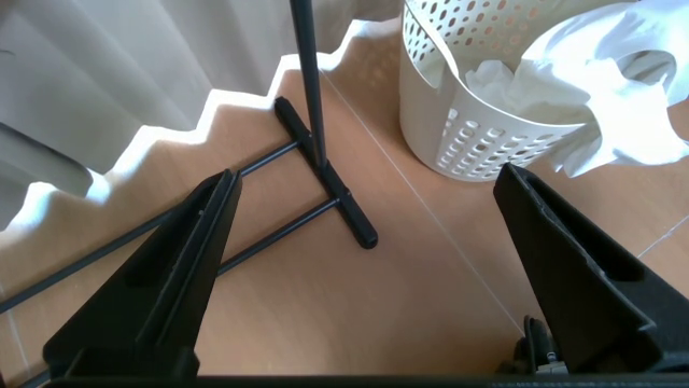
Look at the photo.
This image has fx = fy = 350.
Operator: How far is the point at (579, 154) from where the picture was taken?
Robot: Roughly 53.6 cm.
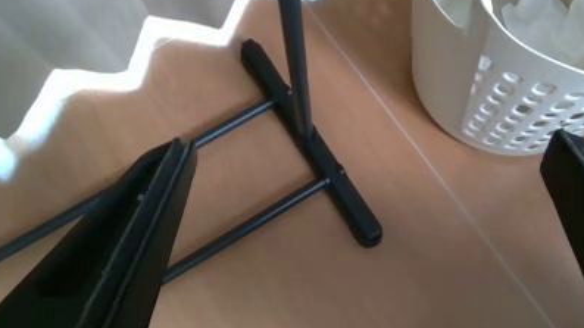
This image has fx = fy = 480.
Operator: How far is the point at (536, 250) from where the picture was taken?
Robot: Roughly 71.8 cm.
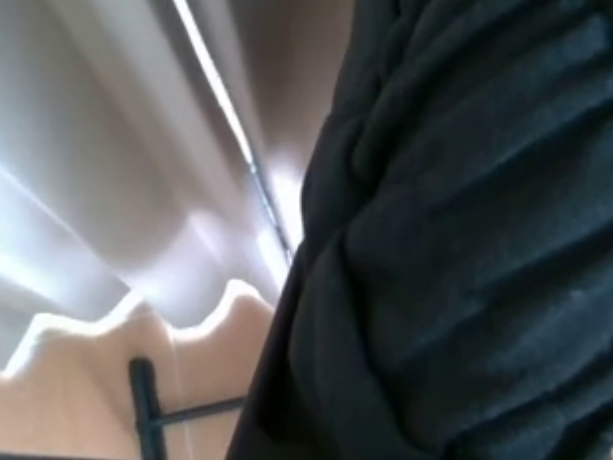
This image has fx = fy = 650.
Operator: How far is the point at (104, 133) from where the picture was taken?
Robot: Roughly 68.8 cm.
